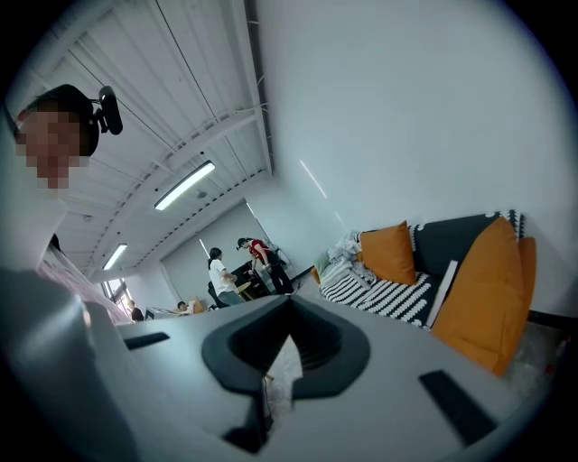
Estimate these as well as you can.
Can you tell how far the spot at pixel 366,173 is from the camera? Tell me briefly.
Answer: Measured from the camera, the spot at pixel 366,173 is 0.862 metres away.
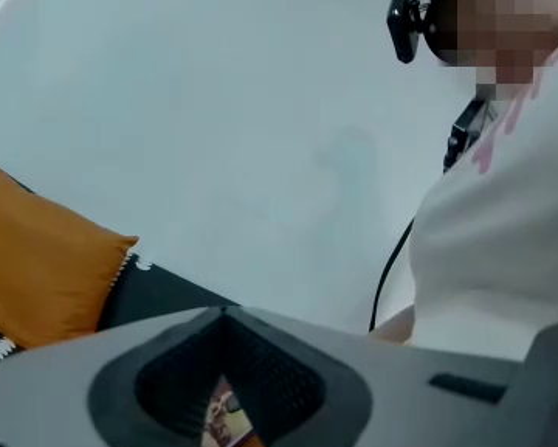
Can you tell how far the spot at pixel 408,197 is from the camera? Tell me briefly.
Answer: Measured from the camera, the spot at pixel 408,197 is 0.982 metres away.
